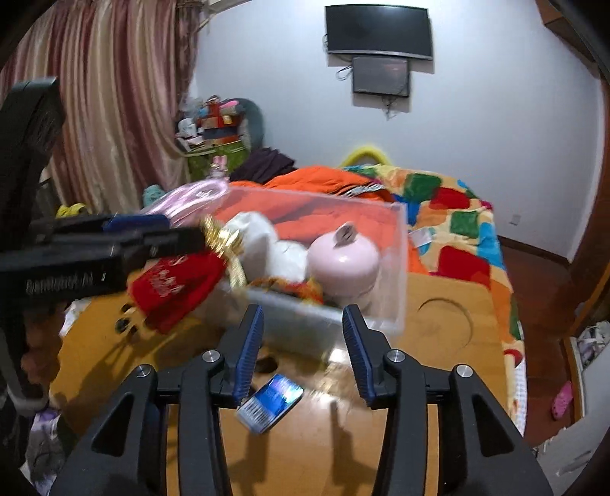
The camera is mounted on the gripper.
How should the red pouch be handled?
Grip it gently by its gathered gold top and lift it slowly so it doesn't slip or snag.
hey which is further back, the wooden table at (438, 305) or the pouch at (175, 289)
Answer in JSON.
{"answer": "wooden table"}
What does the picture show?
Gripper jaws face a wooden table holding a clear plastic bin of assorted items and a small blue packet, while another gripper holds a red and gold pouch, with a colourful bed and wall-mounted screens behind.
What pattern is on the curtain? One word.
Striped
